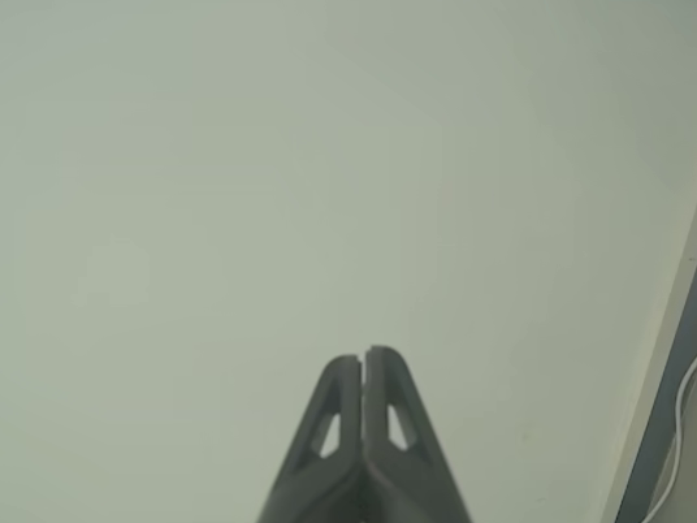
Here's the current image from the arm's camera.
viewer distance to point 42,502 (mm) = 824
point 662,256/point 216,20 farther from lens = point 662,256
point 580,288 depth (from camera) (mm) = 774
point 177,275 → point 42,502 length (mm) = 392
distance from camera to point 159,151 (mm) = 647
point 159,151 → point 580,288 length (mm) = 508
viewer distance to point 567,370 (mm) = 826
point 177,275 range from camera (mm) = 707
